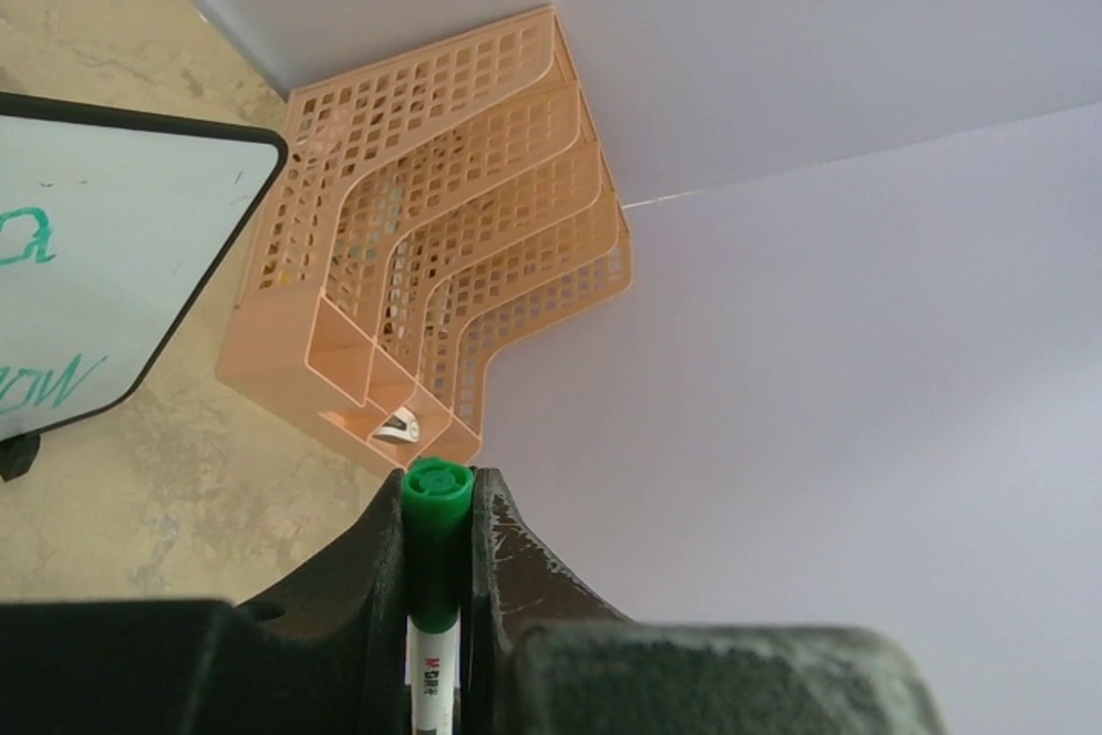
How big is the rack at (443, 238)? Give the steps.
Physical size ≈ 42.1 cm
Opposite edges: (347, 74), (473, 453)
Size in the image = √((473 - 347)² + (453 - 74)²) = 399 px
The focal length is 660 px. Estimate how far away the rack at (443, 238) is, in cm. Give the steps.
Depth = focal length · physical size / size in the image = 660 · 42.1 / 399 = 69.6 cm
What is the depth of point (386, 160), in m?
0.556
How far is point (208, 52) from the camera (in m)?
0.551
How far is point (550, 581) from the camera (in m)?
0.084
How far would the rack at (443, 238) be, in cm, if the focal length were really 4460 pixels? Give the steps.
Depth = focal length · physical size / size in the image = 4460 · 42.1 / 399 = 470.6 cm
